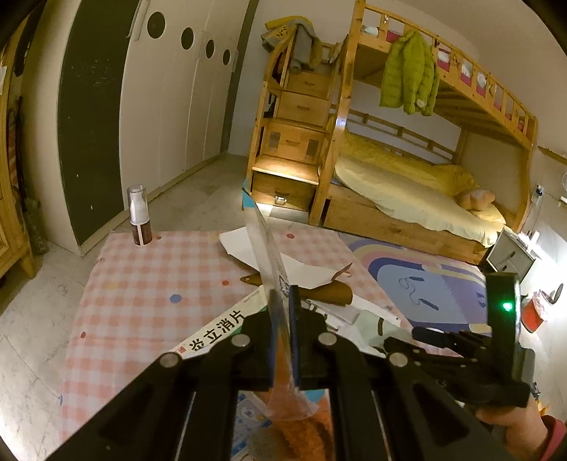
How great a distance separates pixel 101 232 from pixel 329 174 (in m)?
1.288

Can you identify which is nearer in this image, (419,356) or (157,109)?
(419,356)

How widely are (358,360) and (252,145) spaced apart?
1301 mm

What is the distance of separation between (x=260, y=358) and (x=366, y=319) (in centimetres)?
22.5

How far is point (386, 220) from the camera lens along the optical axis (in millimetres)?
1327

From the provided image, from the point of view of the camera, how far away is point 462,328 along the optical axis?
31.96 inches

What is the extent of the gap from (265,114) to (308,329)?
7.961 feet

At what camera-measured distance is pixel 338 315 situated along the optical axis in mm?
271

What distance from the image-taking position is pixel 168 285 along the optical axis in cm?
26.6

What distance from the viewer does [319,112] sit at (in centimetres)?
172.5

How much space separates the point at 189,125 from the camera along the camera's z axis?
60.31 inches

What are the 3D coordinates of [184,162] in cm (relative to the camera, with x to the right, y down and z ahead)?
(-79.1, -54.9, 163.6)

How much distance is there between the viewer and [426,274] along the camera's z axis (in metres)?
1.176

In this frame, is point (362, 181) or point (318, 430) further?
point (362, 181)

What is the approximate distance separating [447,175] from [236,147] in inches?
102.43

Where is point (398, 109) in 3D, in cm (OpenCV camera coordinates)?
(136.1, -146.6, 218.1)

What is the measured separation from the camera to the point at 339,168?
1236mm

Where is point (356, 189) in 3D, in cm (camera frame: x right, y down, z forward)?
(41.8, -24.0, 124.5)

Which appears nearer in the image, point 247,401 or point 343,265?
point 247,401

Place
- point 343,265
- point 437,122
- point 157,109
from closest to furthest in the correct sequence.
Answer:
point 343,265, point 157,109, point 437,122

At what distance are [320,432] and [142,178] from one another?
1.435 metres

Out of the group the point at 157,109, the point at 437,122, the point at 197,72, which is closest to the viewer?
the point at 157,109

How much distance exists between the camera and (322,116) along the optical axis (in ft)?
5.724
